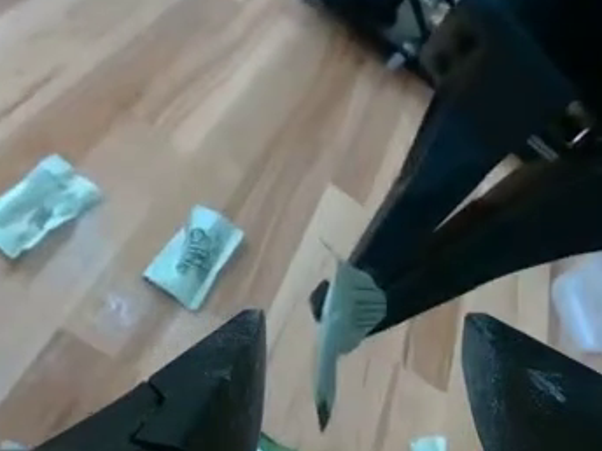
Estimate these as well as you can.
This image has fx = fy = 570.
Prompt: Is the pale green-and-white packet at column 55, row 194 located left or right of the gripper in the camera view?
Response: Left

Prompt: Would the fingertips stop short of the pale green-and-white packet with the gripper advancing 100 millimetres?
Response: Yes

